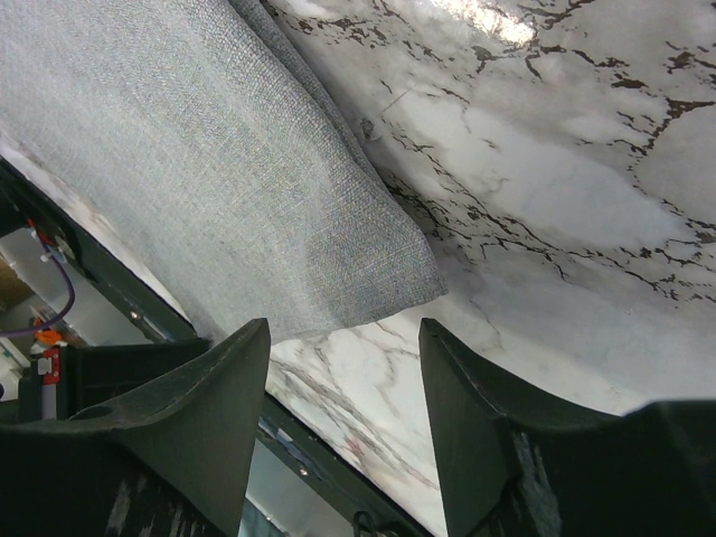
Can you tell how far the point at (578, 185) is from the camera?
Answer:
10.6 cm
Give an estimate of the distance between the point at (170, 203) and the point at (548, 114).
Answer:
20.7 cm
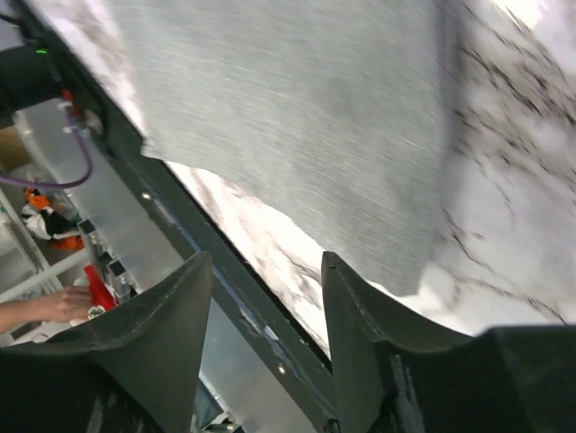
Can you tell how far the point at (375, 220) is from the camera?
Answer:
19.7 cm
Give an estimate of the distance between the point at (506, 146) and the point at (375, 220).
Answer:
7.6 cm
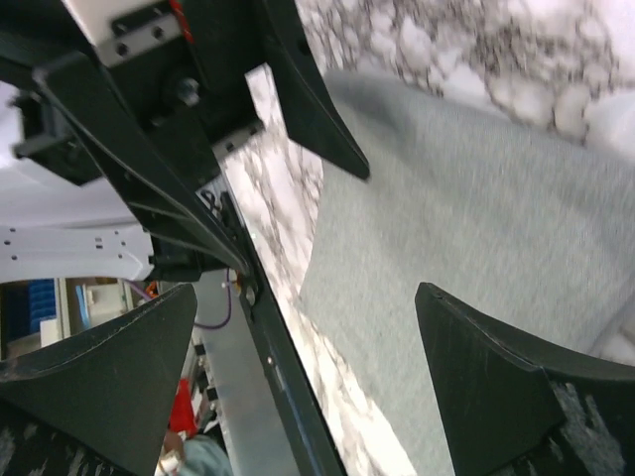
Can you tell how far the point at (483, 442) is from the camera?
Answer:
9.0 cm
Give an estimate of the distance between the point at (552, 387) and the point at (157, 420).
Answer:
10.4 cm
